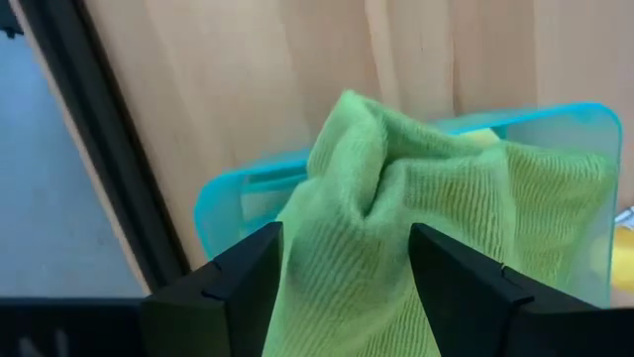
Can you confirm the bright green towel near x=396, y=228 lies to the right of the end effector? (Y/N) Y
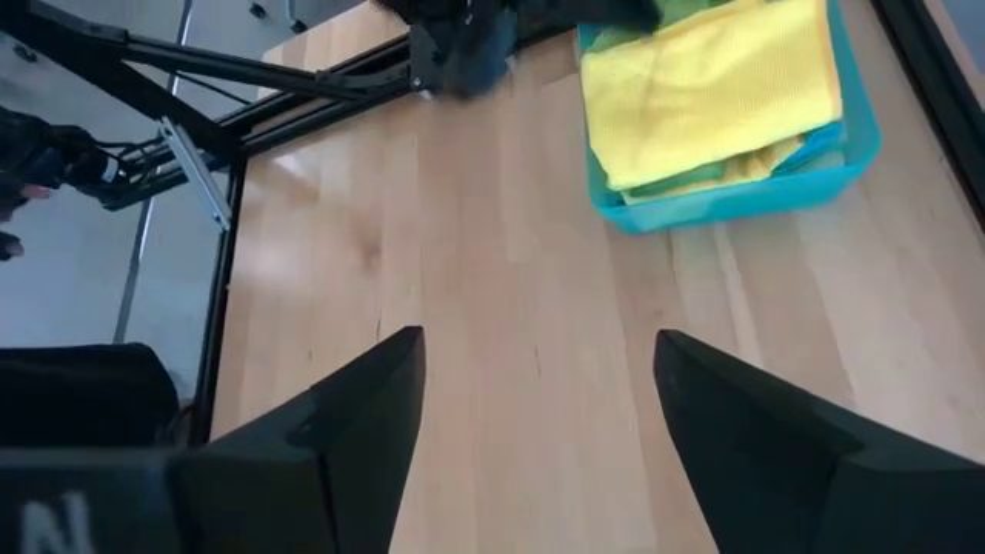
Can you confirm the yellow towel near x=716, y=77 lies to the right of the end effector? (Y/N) Y
